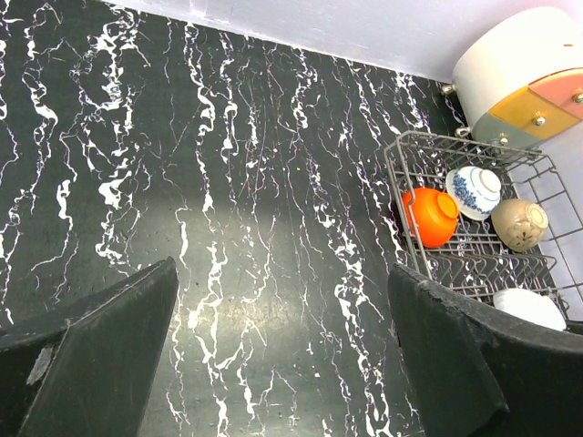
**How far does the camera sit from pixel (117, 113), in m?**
0.502

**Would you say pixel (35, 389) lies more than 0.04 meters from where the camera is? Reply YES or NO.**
YES.

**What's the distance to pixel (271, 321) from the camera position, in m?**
0.471

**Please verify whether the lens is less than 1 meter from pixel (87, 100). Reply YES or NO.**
YES.

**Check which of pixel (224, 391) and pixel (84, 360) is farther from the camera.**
pixel (224, 391)

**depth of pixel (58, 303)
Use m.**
0.385

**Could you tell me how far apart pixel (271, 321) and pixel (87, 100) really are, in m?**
0.396

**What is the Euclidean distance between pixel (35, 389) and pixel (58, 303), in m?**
0.384

